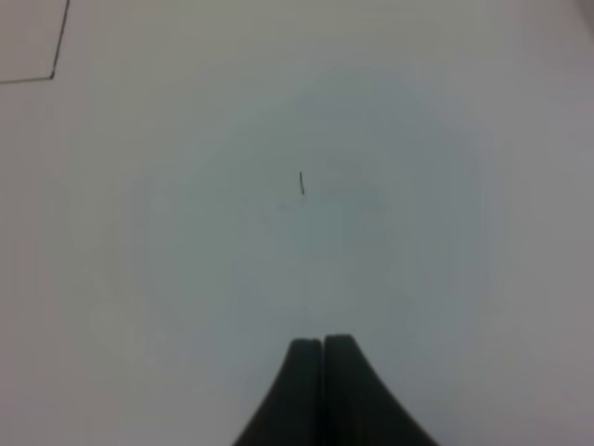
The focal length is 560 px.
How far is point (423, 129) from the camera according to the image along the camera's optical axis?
1.502 ft

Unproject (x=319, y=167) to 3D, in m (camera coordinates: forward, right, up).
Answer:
(0.439, 0.019, 0.046)

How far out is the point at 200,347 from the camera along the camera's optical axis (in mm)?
364

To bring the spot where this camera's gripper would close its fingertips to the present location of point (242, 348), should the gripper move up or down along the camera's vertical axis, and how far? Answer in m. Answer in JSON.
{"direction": "down", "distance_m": 0.049}

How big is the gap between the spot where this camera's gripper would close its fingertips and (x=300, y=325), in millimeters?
255

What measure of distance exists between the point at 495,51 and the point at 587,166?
0.137m

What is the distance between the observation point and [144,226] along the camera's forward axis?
41.1 cm

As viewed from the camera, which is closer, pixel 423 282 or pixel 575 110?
pixel 423 282

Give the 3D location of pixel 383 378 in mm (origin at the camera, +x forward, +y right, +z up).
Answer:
(353, 56, -96)

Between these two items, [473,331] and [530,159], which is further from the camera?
[530,159]

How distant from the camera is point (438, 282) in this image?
387mm

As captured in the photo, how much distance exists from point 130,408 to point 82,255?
11.6cm

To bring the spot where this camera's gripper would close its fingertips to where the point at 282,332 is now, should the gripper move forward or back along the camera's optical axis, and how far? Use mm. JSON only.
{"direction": "forward", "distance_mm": 250}

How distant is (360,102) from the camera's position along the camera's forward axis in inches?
18.65

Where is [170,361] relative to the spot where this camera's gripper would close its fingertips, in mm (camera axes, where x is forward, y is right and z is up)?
(239, -84, -56)

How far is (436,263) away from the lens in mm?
395

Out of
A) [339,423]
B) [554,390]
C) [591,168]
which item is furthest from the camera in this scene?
[591,168]

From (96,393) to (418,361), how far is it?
0.202m

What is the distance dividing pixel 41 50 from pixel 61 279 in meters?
0.233

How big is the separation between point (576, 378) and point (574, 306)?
0.050 meters

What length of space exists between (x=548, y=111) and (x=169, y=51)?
12.98 inches

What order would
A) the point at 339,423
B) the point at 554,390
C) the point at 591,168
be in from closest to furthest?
1. the point at 339,423
2. the point at 554,390
3. the point at 591,168

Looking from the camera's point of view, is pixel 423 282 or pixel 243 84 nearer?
pixel 423 282

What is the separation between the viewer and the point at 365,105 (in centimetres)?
47.2

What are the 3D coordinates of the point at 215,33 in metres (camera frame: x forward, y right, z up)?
(0.516, -0.073, 0.176)

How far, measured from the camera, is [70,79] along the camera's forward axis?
48.5 centimetres

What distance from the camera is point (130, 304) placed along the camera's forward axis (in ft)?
1.244
